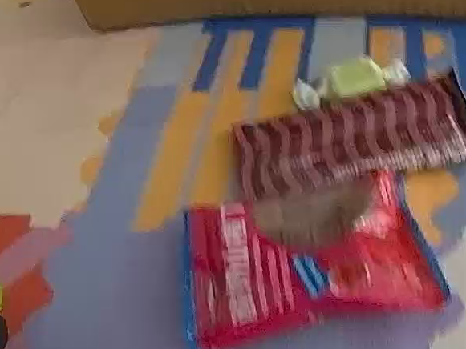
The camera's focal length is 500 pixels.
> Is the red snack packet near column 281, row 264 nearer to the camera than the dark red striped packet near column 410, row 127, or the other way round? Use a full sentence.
Of the dark red striped packet near column 410, row 127 and the red snack packet near column 281, row 264, the camera is closer to the red snack packet.
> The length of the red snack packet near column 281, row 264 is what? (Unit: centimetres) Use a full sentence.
The longest measurement of the red snack packet near column 281, row 264 is around 7.9 centimetres.
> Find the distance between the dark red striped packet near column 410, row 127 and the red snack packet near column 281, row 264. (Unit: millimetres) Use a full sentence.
The dark red striped packet near column 410, row 127 and the red snack packet near column 281, row 264 are 76 millimetres apart.
